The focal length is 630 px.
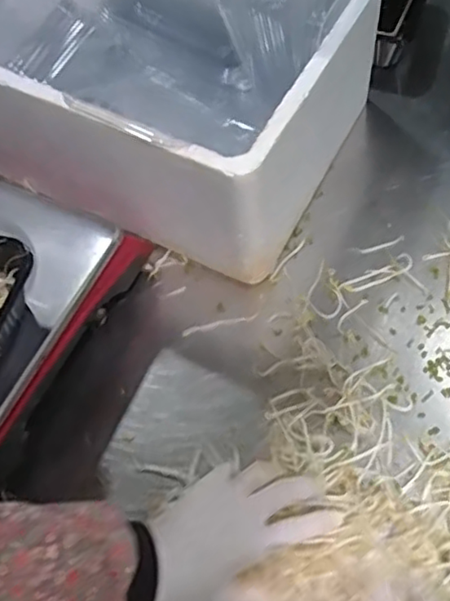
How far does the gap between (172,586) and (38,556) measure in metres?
0.106

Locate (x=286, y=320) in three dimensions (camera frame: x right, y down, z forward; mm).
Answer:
(67, 15, 651)

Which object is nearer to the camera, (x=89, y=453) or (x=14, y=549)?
(x=14, y=549)

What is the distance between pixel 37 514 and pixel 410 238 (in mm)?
432

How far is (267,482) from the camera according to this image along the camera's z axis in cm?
54.8

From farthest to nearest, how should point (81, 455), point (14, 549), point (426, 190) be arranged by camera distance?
point (426, 190)
point (81, 455)
point (14, 549)

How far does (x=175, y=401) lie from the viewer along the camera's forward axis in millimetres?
628

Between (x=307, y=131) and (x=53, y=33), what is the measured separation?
27.9 centimetres

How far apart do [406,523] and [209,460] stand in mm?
177

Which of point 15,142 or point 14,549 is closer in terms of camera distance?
point 14,549

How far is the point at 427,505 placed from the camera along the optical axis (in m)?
0.555

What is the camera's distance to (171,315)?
668 mm

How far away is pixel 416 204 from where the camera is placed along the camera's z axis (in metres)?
0.693

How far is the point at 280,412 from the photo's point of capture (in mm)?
611

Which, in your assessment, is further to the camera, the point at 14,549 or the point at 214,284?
the point at 214,284

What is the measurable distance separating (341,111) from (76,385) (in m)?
0.387

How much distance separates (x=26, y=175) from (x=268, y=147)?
1.075 ft

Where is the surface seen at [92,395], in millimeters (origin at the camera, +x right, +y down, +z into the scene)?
(-120, 82, 652)

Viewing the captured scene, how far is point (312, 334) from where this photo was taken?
0.637m

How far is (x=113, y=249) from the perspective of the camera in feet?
1.959

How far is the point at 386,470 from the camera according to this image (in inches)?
22.59

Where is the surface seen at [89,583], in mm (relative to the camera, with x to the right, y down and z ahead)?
(-83, 178, 475)

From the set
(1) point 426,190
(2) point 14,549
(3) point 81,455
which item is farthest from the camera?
(1) point 426,190
